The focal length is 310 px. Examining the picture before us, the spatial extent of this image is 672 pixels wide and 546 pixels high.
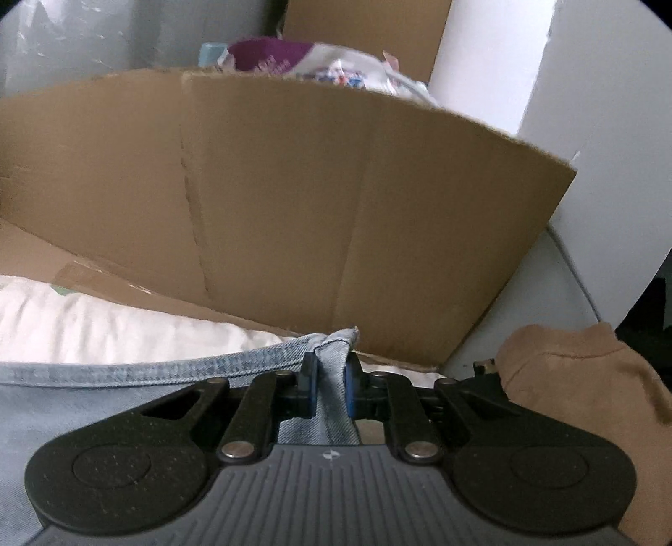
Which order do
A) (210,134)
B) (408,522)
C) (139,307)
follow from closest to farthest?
(408,522) → (210,134) → (139,307)

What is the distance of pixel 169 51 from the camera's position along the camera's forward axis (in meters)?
0.211

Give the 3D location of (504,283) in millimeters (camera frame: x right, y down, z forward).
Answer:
(115, -2, 177)

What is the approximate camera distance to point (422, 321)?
212 mm

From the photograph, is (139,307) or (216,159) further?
(139,307)

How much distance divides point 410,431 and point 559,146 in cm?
20.5

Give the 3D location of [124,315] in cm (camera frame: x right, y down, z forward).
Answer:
(-16.9, 2.5, 21.3)

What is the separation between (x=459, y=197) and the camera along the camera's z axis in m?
0.149

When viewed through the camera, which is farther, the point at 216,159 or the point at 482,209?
the point at 216,159

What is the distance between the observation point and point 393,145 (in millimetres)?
142

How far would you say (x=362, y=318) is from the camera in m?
0.224

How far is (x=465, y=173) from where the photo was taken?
0.459 ft

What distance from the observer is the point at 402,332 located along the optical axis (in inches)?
8.78

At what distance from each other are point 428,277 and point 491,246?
4.6 centimetres

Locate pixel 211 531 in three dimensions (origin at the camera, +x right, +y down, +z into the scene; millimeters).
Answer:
(-18, 38, 33)

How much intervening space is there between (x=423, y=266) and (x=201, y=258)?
0.166 m

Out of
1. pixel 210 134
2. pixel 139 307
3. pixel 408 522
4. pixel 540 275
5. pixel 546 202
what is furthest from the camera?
pixel 139 307

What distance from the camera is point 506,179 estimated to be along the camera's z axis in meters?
0.134

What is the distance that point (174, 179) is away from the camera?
194 millimetres

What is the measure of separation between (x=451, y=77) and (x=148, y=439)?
1.645 feet

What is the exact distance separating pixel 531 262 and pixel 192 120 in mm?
257

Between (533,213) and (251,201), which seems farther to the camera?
(251,201)

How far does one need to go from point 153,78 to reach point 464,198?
21.8 centimetres
